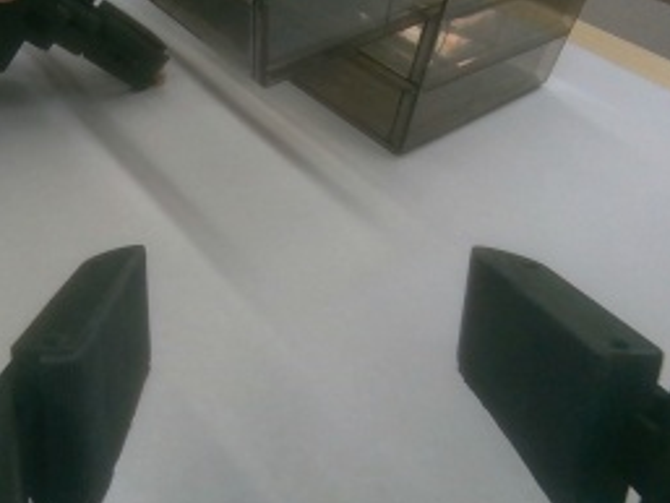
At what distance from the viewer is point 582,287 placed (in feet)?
0.807

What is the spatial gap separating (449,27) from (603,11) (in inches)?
93.14

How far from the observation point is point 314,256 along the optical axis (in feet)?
0.763

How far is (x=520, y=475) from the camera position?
0.604 ft

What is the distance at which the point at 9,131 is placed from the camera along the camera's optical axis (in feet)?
0.832

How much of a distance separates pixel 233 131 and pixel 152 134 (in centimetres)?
4.0

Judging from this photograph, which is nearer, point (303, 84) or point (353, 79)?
point (353, 79)

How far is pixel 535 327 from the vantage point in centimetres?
8.6

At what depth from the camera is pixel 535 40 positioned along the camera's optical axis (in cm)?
31.0

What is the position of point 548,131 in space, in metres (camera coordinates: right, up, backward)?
(0.114, 0.065, -0.325)

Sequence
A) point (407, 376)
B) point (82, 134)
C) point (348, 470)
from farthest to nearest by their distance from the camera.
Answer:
1. point (82, 134)
2. point (407, 376)
3. point (348, 470)

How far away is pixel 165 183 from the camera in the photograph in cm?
24.8

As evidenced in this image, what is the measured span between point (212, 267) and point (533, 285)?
0.151 metres

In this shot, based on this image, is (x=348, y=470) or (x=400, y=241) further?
(x=400, y=241)

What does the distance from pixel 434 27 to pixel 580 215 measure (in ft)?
0.363

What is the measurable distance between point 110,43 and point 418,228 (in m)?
0.173

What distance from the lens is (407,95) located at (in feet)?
0.869

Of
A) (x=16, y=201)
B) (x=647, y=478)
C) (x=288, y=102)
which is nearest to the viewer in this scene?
(x=647, y=478)

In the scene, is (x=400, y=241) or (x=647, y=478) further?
(x=400, y=241)

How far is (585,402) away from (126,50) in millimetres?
265

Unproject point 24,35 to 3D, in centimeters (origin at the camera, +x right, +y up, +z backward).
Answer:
(-14.0, 9.8, -23.8)

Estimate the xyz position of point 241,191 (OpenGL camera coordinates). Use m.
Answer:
(-0.043, 0.027, -0.252)

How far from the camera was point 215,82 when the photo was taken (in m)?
0.311
